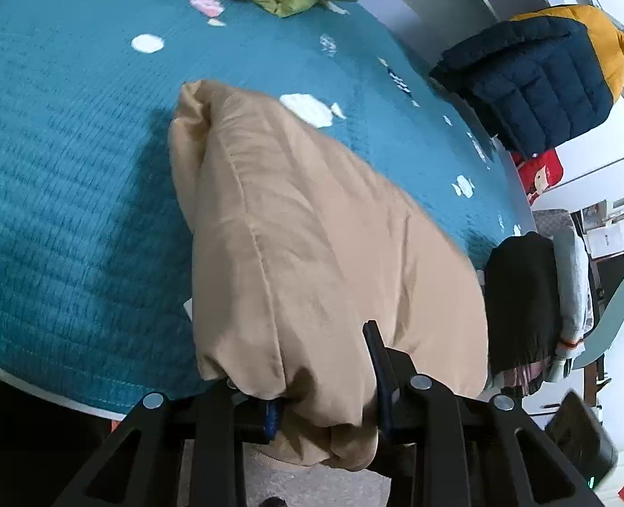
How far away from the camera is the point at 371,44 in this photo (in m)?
0.61

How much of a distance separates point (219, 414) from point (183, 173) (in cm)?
14.7

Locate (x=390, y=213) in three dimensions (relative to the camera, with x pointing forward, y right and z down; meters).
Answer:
(0.259, 0.074, -0.038)

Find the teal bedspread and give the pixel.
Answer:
(62, 191)

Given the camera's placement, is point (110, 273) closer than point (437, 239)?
Yes

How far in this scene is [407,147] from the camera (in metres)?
0.49

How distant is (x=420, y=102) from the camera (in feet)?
2.13

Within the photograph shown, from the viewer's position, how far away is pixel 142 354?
0.526 feet

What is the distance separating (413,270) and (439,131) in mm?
597

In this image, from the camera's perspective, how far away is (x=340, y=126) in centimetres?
38.1

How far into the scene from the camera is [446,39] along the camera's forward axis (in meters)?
0.78

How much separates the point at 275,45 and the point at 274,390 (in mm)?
464

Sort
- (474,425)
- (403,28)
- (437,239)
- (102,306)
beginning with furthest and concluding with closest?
1. (403,28)
2. (437,239)
3. (102,306)
4. (474,425)

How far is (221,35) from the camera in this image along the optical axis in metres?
0.29

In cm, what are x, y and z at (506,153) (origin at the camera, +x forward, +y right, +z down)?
(104.9, 92.6, -49.1)

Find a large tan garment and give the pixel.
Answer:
(310,247)

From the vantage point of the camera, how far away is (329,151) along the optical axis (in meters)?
0.23

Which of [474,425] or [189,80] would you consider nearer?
[474,425]

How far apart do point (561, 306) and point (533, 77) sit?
765 millimetres
